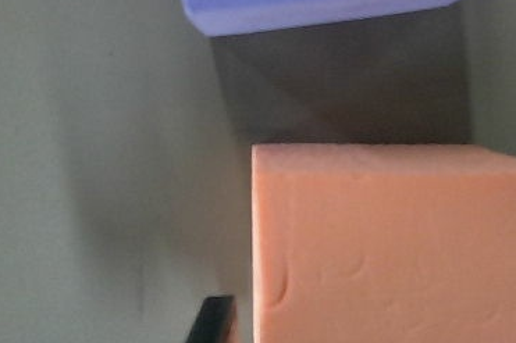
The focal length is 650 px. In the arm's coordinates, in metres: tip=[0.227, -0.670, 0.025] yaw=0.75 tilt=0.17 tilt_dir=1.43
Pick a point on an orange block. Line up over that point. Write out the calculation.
Orange block: pixel (412, 321)
Spot straight below the gripper: (384, 321)
Gap right in the image ≈ -0.002 m
Gap up in the image ≈ 0.014 m
Image right, in the arm's axes = (cos(yaw), sin(yaw)) = (cos(0.75), sin(0.75)) = (0.732, 0.682)
Image up, in the arm's axes = (-sin(yaw), cos(yaw)) = (-0.682, 0.732)
Move = gap right × image right + gap up × image up = -0.002 × (0.732, 0.682) + 0.014 × (-0.682, 0.732) = (-0.011, 0.009) m
New position = tip + move = (0.227, -0.670) + (-0.011, 0.009) = (0.216, -0.661) m
Length of the move = √((-0.011)² + 0.009²) = 0.014 m
Lined up before the move (within 0.02 m)? 0.014 < 0.02, so yes
